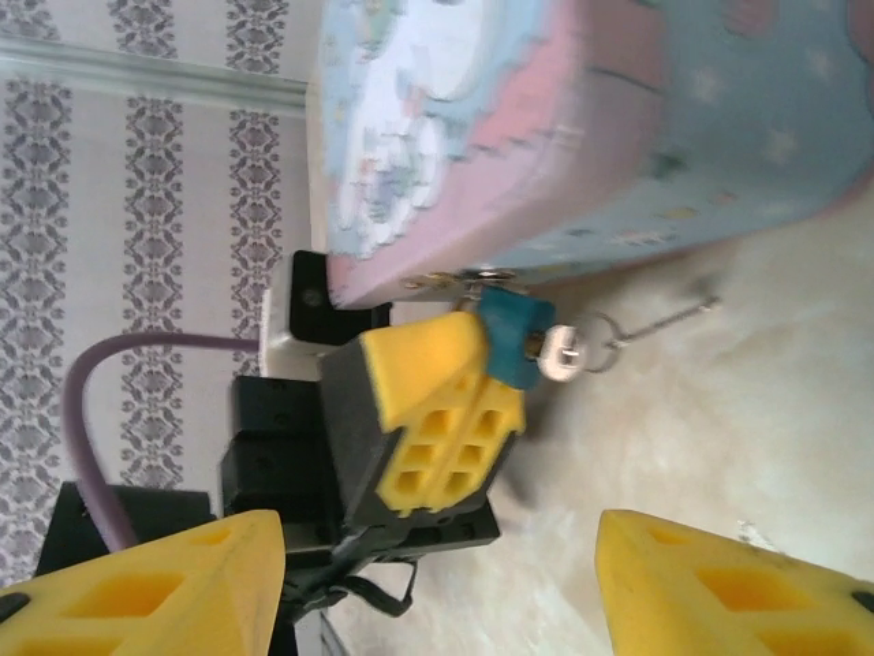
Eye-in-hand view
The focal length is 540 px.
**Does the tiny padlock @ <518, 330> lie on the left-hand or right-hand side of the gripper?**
right

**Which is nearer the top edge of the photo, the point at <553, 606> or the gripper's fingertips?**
the gripper's fingertips

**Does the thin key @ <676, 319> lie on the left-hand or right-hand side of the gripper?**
right

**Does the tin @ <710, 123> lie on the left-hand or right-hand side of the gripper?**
right

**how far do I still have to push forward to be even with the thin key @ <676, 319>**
6.8cm

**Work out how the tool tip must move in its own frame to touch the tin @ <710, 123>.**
4.3cm right, 6.6cm up, 2.2cm forward

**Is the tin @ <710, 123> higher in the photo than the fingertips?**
yes

